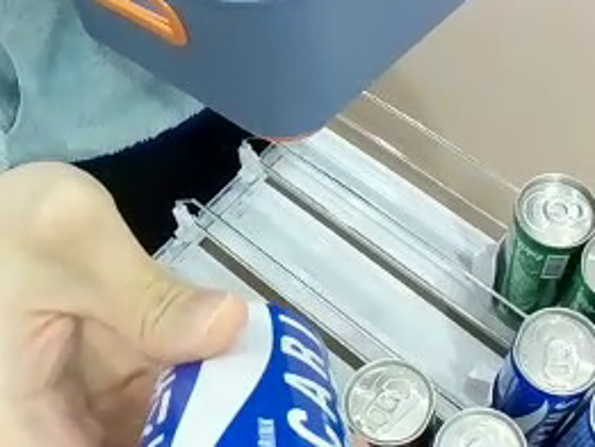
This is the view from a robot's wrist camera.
Ranking the surface at 363,21 and the surface at 580,445 by depth, the farther comes out as the surface at 580,445.
Ranking the surface at 429,439 and the surface at 103,420 by depth, the farther comes out as the surface at 429,439.
Ranking the surface at 516,311 and the surface at 37,388 by depth, the farther comes out as the surface at 516,311.
